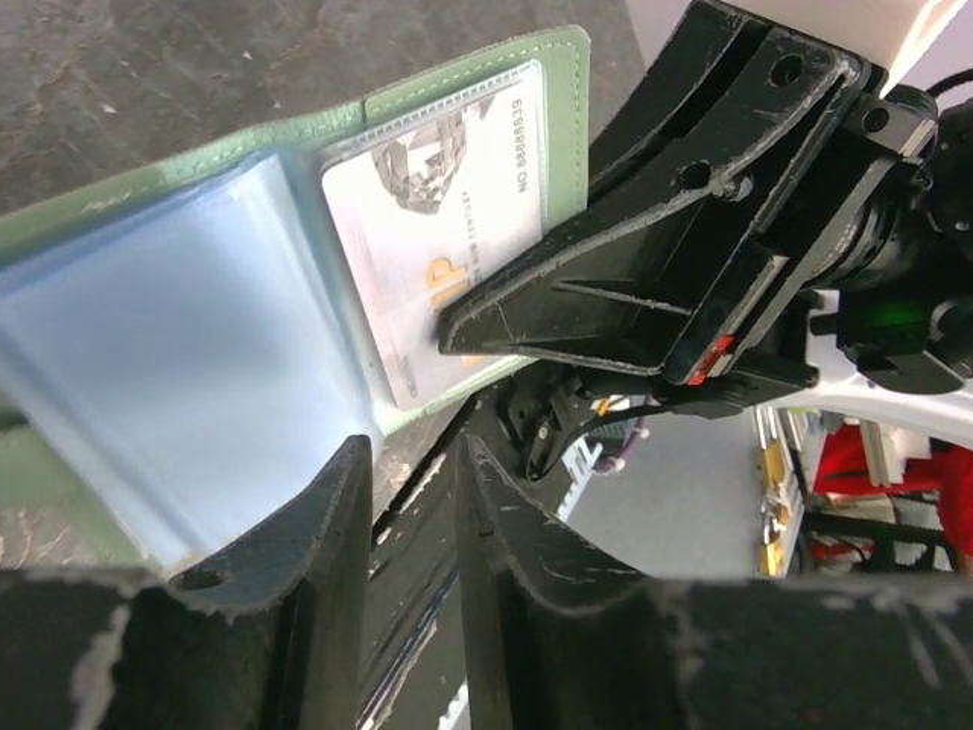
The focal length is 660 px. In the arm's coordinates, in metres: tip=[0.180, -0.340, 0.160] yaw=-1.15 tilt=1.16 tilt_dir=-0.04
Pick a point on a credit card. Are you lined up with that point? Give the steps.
Credit card: pixel (435, 181)
Spot straight below the gripper: (300, 445)
Offset right in the picture ≈ 0.004 m
Offset up in the picture ≈ 0.062 m
Picture right, in the arm's axes = (cos(yaw), sin(yaw)) = (cos(-1.15), sin(-1.15)) = (0.408, -0.913)
Picture up, in the arm's axes = (-sin(yaw), cos(yaw)) = (0.913, 0.408)
Move = offset right × picture right + offset up × picture up = 0.004 × (0.408, -0.913) + 0.062 × (0.913, 0.408) = (0.058, 0.022) m
Target = tip + move = (0.180, -0.340) + (0.058, 0.022) = (0.238, -0.318) m
Distance to move = √(0.058² + 0.022²) = 0.062 m
Lined up (within 0.02 m)? 0.062 ≥ 0.02, so no
